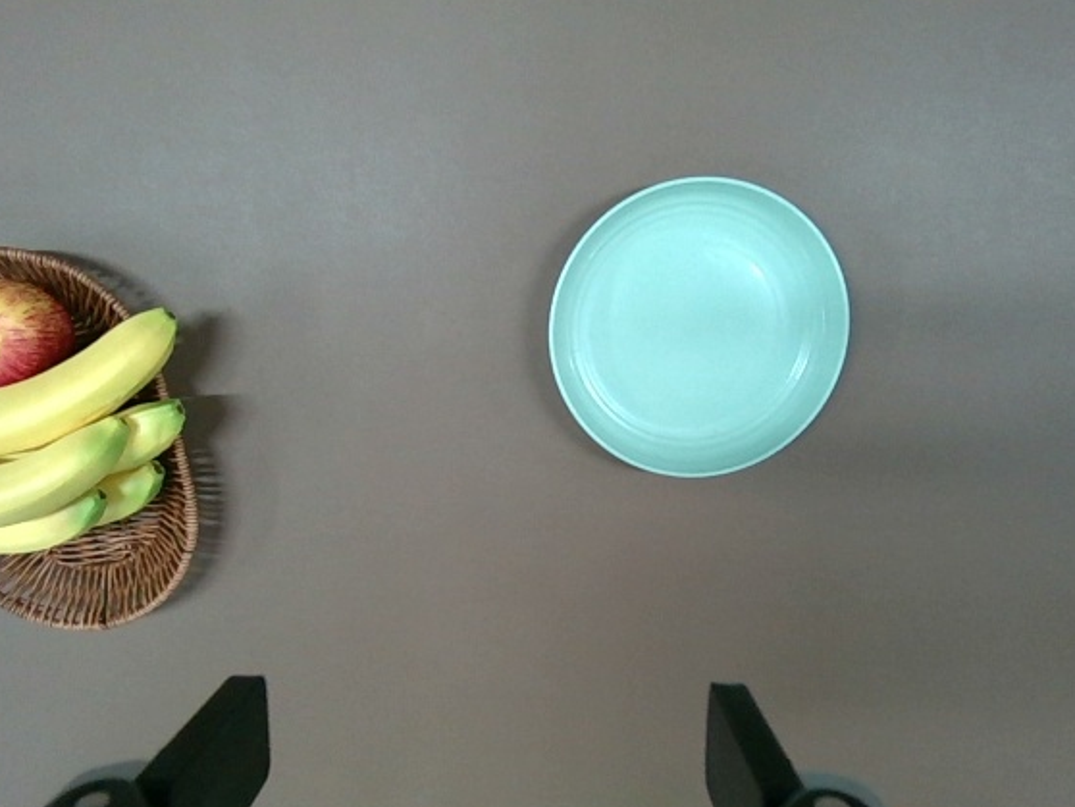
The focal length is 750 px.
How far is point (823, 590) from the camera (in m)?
0.564
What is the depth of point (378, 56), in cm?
48.1
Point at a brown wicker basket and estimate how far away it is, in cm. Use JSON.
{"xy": [99, 580], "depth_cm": 56.9}
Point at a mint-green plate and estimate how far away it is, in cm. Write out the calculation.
Pixel: (698, 309)
Edges: (550, 327), (848, 327)
Apparent size = 848 - 550 = 298 px
Actual size: about 19.8 cm
Distance = focal length * actual size / apparent size = 750 * 19.8 / 298 = 49.8 cm
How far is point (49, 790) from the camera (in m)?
0.637
